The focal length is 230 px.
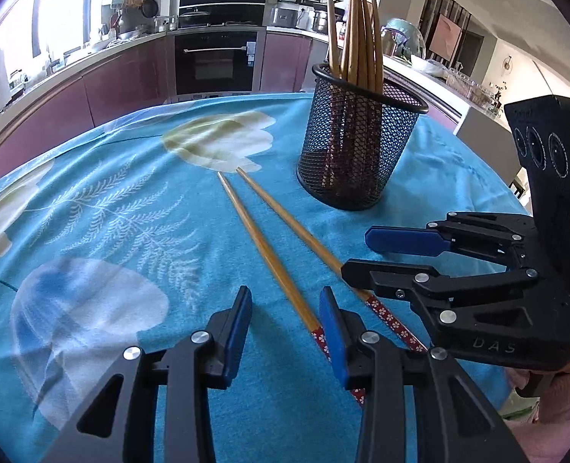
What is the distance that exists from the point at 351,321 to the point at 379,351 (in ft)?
0.08

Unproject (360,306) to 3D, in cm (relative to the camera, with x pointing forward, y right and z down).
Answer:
(13.3, 4.6, 4.5)

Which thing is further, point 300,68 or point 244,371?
point 300,68

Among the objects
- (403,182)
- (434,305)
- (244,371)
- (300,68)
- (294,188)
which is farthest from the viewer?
(300,68)

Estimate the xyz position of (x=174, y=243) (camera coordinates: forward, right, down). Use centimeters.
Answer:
(14.3, -7.3, 0.8)

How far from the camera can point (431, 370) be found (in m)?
0.05

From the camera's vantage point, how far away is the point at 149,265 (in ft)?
0.42

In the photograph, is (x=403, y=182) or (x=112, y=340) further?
(x=403, y=182)

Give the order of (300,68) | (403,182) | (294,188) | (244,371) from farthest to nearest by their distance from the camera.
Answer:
(300,68) → (403,182) → (294,188) → (244,371)

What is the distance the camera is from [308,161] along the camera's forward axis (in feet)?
0.60

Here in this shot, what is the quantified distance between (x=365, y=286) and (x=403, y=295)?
2.9cm

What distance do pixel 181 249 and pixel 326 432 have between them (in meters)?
0.14

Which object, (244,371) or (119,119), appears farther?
(119,119)

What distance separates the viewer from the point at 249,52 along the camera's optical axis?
1663 millimetres

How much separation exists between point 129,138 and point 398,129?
0.879 feet

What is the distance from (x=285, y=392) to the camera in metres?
0.10

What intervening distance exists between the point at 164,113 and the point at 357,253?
0.28 meters

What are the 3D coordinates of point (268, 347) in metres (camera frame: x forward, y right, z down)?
(0.112, -0.008, 0.061)

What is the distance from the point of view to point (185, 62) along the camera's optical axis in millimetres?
1600

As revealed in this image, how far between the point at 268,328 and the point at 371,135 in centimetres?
13.3

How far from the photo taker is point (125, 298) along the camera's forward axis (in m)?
0.11

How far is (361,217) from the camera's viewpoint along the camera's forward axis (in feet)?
0.59

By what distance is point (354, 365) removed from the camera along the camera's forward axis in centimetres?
6.5
